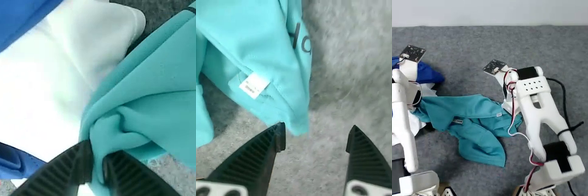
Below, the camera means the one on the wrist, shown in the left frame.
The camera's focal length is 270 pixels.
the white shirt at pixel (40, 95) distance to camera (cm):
13.1
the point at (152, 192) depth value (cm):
9.4
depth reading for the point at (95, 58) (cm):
14.4
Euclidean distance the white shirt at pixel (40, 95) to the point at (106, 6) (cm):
5.9
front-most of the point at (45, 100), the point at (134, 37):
point at (45, 100)
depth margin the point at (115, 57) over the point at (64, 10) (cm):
2.0
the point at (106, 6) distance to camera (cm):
14.7
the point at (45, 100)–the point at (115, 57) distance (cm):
4.7
